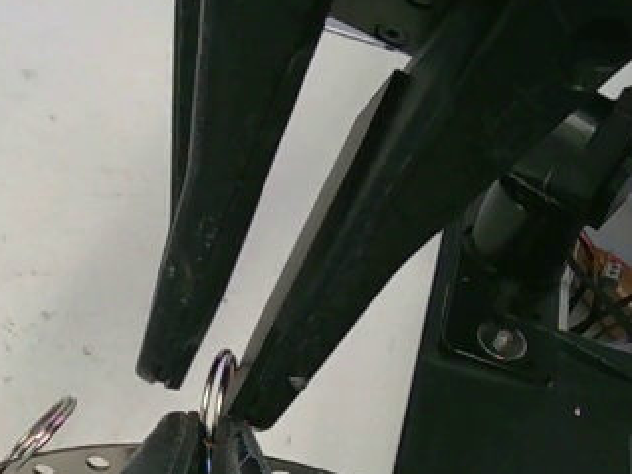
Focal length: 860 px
Judging by eye, the spot at pixel column 308, row 135 is 64.7 cm from the camera.
In the depth comparison of the spot at pixel column 210, row 40 and the spot at pixel column 207, row 427, the closer one is the spot at pixel column 210, row 40.
Of the spot at pixel column 129, row 74 and the spot at pixel column 470, row 139, the one nearer the lens is the spot at pixel column 470, row 139.
The spot at pixel column 589, row 254 has a depth from the camera of 61.4 cm.
